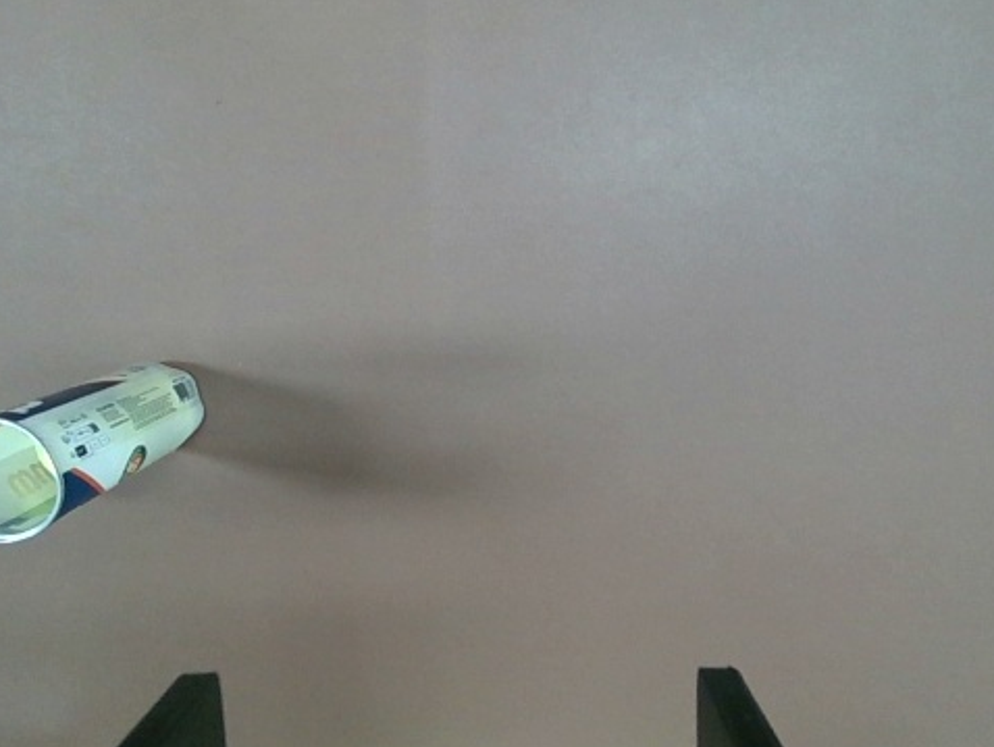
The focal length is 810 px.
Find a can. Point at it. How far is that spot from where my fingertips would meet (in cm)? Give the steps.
Where the fingertips would meet: at (461, 683), depth ≈ 16.4 cm
Can: at (17, 469), depth ≈ 51.2 cm
Ahead = object depth - fingertip depth = 51.2 - 16.4 = 34.8 cm
Right of the fingertips ≈ -30.8 cm
Down from the fingertips ≈ -0.9 cm
Total distance = √(ahead² + right² + down²) = √(34.8² + (-30.8)² + (-0.9)²) = 46.5 cm
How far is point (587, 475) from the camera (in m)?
0.649
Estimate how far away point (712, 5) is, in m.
0.572
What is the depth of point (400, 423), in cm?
64.9
